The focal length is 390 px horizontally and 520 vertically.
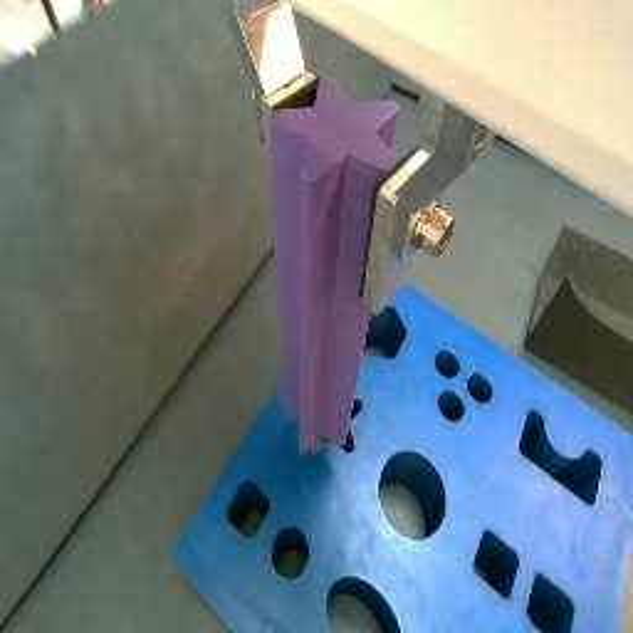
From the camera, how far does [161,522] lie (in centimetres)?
28.7

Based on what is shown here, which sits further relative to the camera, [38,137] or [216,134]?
[216,134]

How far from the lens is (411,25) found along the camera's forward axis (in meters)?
0.073

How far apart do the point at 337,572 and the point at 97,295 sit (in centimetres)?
22.3

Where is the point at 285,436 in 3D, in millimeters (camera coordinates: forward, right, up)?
(266, -16, -60)

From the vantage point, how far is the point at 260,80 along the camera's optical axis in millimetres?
128

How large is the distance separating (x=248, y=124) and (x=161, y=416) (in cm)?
22.2

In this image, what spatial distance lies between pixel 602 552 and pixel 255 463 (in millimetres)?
219

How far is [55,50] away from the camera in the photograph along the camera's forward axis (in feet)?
0.896

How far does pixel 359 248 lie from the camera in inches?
5.35

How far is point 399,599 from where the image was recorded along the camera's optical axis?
22.2 cm

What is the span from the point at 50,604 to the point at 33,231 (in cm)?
19.1

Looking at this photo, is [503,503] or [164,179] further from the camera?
[164,179]

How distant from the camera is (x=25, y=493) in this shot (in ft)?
0.842

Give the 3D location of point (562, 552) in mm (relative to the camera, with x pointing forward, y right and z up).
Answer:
(235, 155, -107)

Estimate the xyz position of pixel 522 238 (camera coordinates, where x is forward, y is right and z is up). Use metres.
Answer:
(0.424, 0.236, 0.067)

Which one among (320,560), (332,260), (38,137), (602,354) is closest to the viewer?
(332,260)

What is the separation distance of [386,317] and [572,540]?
0.171m

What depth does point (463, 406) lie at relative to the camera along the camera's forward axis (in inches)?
10.97

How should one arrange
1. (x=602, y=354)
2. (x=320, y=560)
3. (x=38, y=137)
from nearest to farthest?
(x=320, y=560)
(x=38, y=137)
(x=602, y=354)

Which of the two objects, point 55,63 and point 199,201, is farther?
point 199,201

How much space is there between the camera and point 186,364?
1.112 ft

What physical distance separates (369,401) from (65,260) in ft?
0.752
